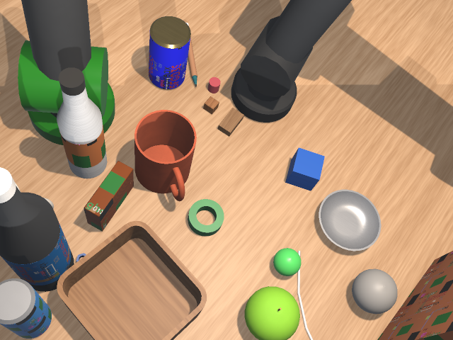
Q: Does the block near (231, 122) appear closer to the camera than the box near (109, 195) in this picture?
A: no
Q: From where this photo was taken, how far away is the can near (168, 52)? A rough figure will do.
A: The depth is 80cm.
Q: What's the as-the-crow-flies distance from the mug near (165, 146) to the box near (109, 195)? A rough figure will do.
A: Just about 16cm.
Q: How much extra depth does pixel (42, 136) have over pixel (9, 334)? A rough figure will do.
A: It's 13cm deeper.
Q: Which sits further from the lens, the mug near (165, 146) or pixel (10, 299)?
A: The mug near (165, 146) is deeper.
Q: What's the depth to pixel (106, 158)? A rough figure will do.
A: I'd say 80cm.
Q: Quick sanity check: pixel (176, 197) more than 99cm out from the camera?
A: no
Q: Give an estimate of the distance between pixel (289, 253) and the can near (168, 52). A rough figure will do.
A: The distance is about 37cm.
